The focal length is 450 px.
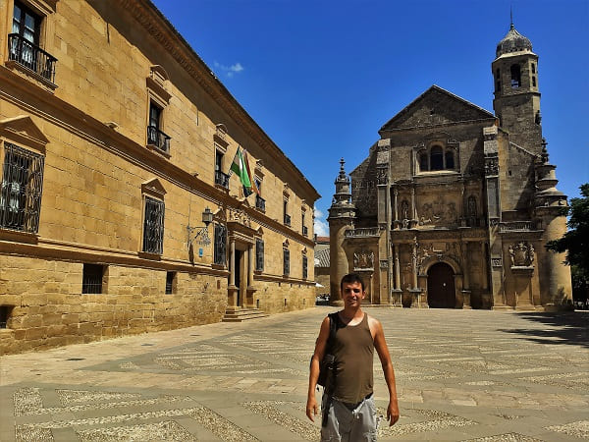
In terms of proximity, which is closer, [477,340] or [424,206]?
[477,340]

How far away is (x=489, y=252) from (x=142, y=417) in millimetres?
30405

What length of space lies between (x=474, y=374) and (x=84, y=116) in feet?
30.7

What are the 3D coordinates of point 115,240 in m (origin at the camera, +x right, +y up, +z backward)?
(-4.43, -0.47, -11.21)

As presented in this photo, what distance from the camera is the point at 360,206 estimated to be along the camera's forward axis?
37250 millimetres

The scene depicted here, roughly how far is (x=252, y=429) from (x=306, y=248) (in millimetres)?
26489

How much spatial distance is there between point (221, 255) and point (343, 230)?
753 inches

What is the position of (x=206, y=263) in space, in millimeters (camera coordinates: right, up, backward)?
(-3127, -1520, -16156)

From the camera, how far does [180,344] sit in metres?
10.3

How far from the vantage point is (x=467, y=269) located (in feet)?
105

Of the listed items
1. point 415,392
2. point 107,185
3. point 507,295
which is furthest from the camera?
point 507,295

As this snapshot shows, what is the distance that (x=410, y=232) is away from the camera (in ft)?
110

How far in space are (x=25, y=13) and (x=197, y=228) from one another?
813 centimetres

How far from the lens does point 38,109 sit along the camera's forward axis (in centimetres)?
892

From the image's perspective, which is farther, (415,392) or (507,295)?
(507,295)

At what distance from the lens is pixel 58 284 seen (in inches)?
361

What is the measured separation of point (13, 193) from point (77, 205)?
5.44 feet

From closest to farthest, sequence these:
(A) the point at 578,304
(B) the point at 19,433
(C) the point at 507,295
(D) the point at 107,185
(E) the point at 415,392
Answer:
(B) the point at 19,433, (E) the point at 415,392, (D) the point at 107,185, (C) the point at 507,295, (A) the point at 578,304

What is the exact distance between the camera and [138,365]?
7.42m

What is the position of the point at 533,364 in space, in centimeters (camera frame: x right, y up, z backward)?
(428, -258, -813)

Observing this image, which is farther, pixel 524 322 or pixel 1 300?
pixel 524 322

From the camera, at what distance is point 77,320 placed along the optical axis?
968cm

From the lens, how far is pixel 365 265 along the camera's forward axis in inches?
1342
